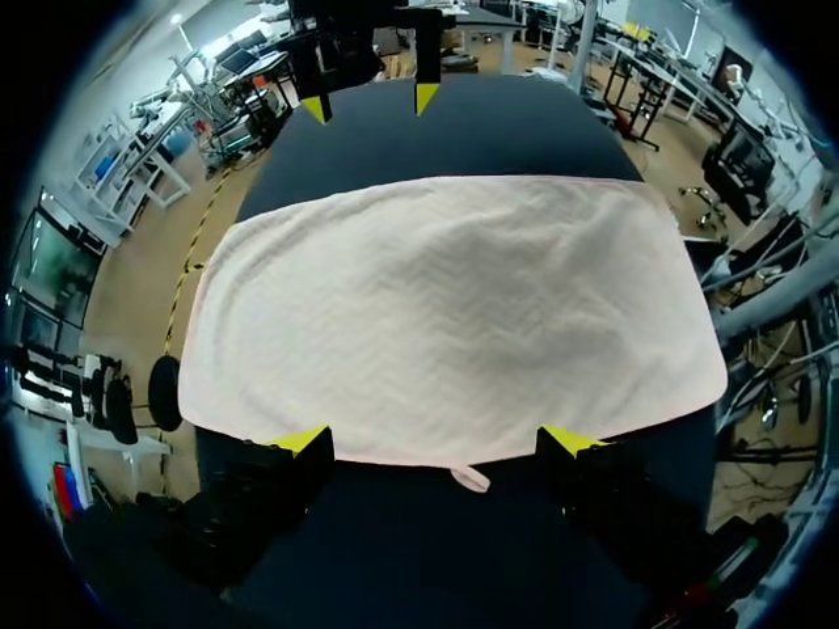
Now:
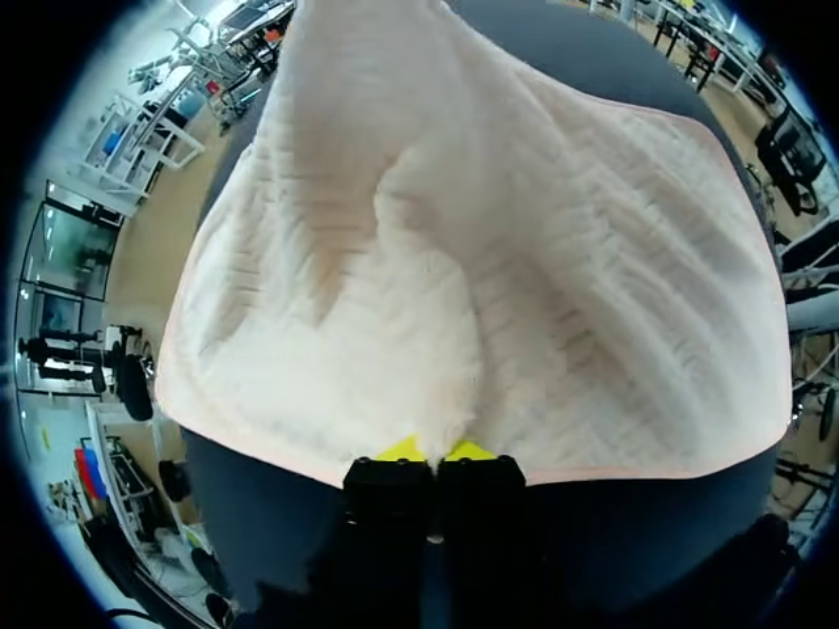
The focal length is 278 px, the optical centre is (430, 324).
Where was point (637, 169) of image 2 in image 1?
[540, 215]
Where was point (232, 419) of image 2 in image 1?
[264, 391]
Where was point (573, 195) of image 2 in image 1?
[491, 239]
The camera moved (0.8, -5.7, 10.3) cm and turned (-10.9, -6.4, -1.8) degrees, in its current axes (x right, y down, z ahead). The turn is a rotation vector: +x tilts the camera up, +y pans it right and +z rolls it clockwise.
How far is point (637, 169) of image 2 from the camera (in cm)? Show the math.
Same point in image 1: (540, 215)
Lens distortion: too large to triangulate
Depth ≈ 13.9 cm
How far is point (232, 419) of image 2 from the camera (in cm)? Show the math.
Same point in image 1: (264, 391)
Lens distortion: too large to triangulate
Depth ≈ 16.0 cm
